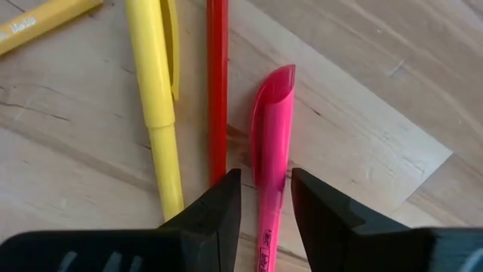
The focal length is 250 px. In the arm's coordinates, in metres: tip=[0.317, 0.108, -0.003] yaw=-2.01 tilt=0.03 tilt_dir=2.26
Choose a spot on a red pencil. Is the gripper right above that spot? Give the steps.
Red pencil: at (219, 97)
Spot straight below the gripper: (269, 177)
Gap right in the picture ≈ -0.021 m
Gap up in the picture ≈ 0.035 m
Picture right, in the arm's axes = (cos(yaw), sin(yaw)) = (cos(-2.01), sin(-2.01)) = (-0.425, -0.905)
Picture up, in the arm's axes = (-sin(yaw), cos(yaw)) = (0.905, -0.425)
Move = gap right * picture right + gap up * picture up = -0.021 * (-0.425, -0.905) + 0.035 * (0.905, -0.425) = (0.041, 0.004) m
New position = tip + move = (0.317, 0.108) + (0.041, 0.004) = (0.358, 0.112) m
Distance to move = sqrt(0.041^2 + 0.004^2) = 0.041 m
Lined up (within 0.02 m)? 0.041 >= 0.02, so no
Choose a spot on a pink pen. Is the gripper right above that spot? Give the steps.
Pink pen: at (270, 128)
Spot straight below the gripper: (269, 177)
Gap right in the picture ≈ -0.001 m
Gap up in the picture ≈ 0.024 m
Picture right, in the arm's axes = (cos(yaw), sin(yaw)) = (cos(-2.01), sin(-2.01)) = (-0.425, -0.905)
Picture up, in the arm's axes = (-sin(yaw), cos(yaw)) = (0.905, -0.425)
Move = gap right * picture right + gap up * picture up = -0.001 * (-0.425, -0.905) + 0.024 * (0.905, -0.425) = (0.022, -0.009) m
New position = tip + move = (0.317, 0.108) + (0.022, -0.009) = (0.339, 0.099) m
Distance to move = sqrt(0.022^2 + (-0.009)^2) = 0.024 m
Lined up (within 0.02 m)? 0.024 >= 0.02, so no
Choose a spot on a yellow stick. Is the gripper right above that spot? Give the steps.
Yellow stick: at (39, 20)
Spot straight below the gripper: (269, 177)
Gap right in the picture ≈ -0.082 m
Gap up in the picture ≈ 0.063 m
Picture right, in the arm's axes = (cos(yaw), sin(yaw)) = (cos(-2.01), sin(-2.01)) = (-0.425, -0.905)
Picture up, in the arm's axes = (-sin(yaw), cos(yaw)) = (0.905, -0.425)
Move = gap right * picture right + gap up * picture up = -0.082 * (-0.425, -0.905) + 0.063 * (0.905, -0.425) = (0.092, 0.047) m
New position = tip + move = (0.317, 0.108) + (0.092, 0.047) = (0.409, 0.155) m
Distance to move = sqrt(0.092^2 + 0.047^2) = 0.103 m
Lined up (within 0.02 m)? 0.103 >= 0.02, so no
